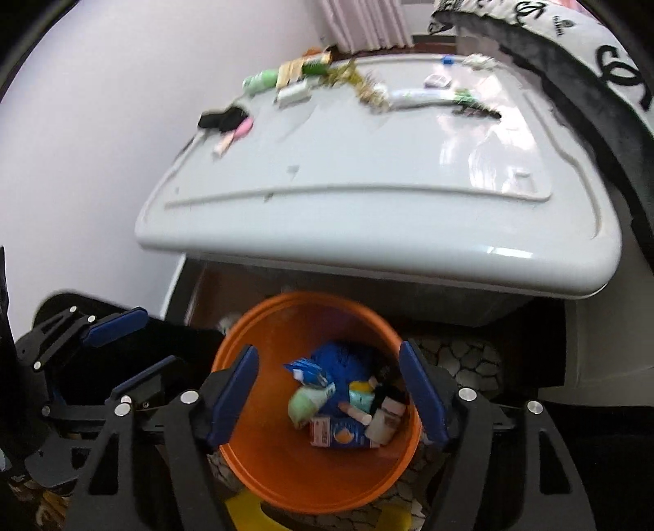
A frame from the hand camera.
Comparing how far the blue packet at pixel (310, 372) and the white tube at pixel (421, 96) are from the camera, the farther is the blue packet.
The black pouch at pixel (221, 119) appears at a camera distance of 34.7cm.
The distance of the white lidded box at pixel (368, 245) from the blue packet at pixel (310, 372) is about 26.3cm.
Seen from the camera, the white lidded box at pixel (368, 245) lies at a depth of 17.4cm.
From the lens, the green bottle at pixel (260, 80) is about 37.9cm away.
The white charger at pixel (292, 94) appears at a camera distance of 32.1cm.
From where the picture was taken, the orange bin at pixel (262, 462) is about 25.0cm away.
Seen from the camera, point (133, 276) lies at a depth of 52.6cm.
